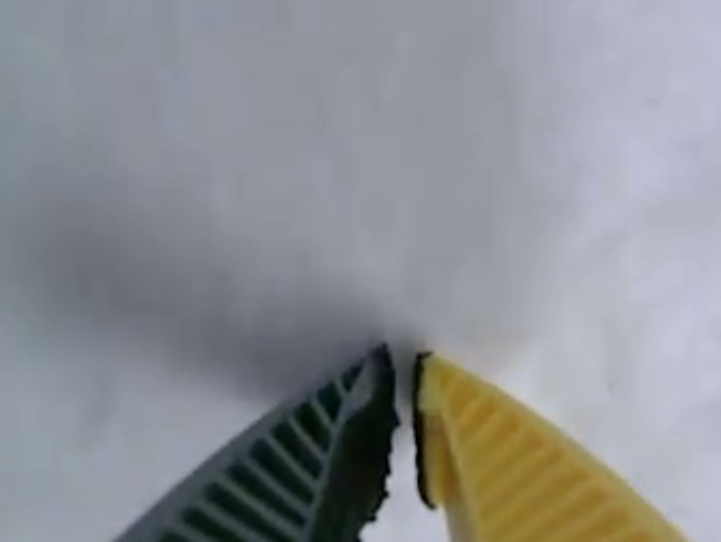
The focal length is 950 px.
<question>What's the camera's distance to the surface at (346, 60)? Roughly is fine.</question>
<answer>~124 millimetres.</answer>
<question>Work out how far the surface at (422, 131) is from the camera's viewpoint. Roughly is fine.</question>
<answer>~126 millimetres.</answer>
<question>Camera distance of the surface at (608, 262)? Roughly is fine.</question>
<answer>~129 millimetres.</answer>
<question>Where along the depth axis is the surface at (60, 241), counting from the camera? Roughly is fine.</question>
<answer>~131 millimetres.</answer>
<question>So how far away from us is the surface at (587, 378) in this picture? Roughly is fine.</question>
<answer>~133 millimetres.</answer>
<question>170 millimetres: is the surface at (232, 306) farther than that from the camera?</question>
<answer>No.</answer>
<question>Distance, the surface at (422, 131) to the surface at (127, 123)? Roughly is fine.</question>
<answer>~38 millimetres.</answer>
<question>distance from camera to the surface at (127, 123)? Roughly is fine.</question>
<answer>~127 millimetres.</answer>
